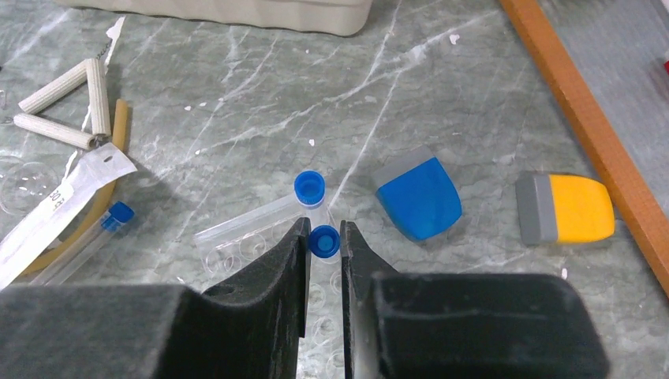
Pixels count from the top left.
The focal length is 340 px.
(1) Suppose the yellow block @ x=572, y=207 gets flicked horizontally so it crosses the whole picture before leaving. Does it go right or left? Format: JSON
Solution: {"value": "left"}
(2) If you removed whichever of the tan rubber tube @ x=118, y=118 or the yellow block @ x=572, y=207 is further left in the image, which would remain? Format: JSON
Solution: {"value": "the yellow block"}
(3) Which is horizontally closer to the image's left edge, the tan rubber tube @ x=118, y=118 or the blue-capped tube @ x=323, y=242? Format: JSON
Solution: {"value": "the tan rubber tube"}
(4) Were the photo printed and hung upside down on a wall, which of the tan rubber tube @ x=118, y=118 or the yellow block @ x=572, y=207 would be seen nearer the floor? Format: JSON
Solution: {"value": "the tan rubber tube"}
